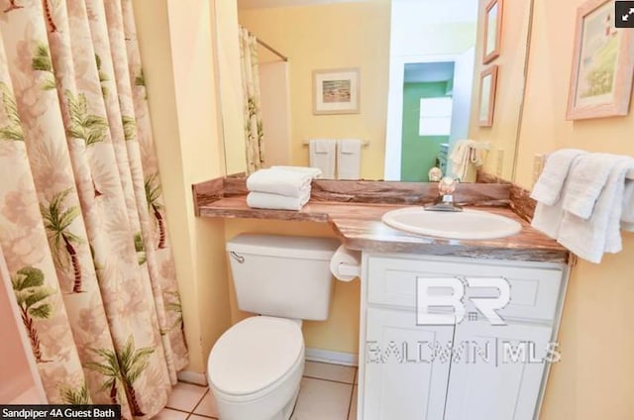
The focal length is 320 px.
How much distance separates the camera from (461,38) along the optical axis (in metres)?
1.39

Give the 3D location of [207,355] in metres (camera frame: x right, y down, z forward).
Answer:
(-0.56, 0.74, 1.62)

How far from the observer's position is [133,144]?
4.03 feet

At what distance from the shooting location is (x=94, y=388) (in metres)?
1.18

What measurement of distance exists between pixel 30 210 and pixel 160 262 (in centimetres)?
57

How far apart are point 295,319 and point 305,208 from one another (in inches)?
21.4

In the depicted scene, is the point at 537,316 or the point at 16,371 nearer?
the point at 537,316

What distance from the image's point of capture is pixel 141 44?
1.28 metres

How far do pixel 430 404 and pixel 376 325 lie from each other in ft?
1.16

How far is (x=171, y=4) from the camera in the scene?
1244mm

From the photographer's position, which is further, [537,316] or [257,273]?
[257,273]

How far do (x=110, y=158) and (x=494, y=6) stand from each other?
5.37 feet

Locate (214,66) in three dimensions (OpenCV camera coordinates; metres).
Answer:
(-0.50, -0.69, 1.54)

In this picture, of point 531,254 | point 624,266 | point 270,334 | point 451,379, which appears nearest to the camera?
point 624,266

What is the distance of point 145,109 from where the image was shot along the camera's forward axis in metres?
1.30

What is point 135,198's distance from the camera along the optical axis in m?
1.25

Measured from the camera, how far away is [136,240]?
1.25 metres

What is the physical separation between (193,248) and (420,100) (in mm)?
1245

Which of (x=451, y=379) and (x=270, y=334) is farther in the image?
(x=270, y=334)

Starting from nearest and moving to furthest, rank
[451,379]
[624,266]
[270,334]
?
[624,266], [451,379], [270,334]

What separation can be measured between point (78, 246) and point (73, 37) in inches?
26.3

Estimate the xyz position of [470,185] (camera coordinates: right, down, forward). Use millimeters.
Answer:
(711, -113, 1482)

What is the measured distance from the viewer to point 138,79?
4.17ft
